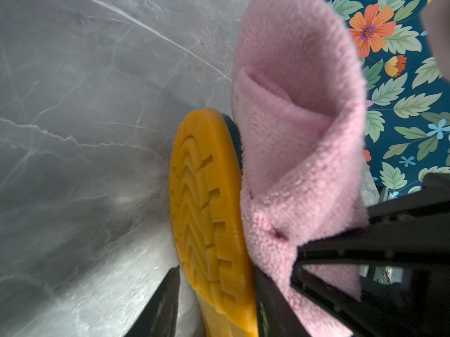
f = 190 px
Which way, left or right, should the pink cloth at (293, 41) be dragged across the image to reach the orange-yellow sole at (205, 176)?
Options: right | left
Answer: left
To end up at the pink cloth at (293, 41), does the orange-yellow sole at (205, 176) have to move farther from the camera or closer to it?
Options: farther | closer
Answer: closer
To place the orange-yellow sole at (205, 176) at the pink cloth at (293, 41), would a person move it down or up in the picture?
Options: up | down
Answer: up
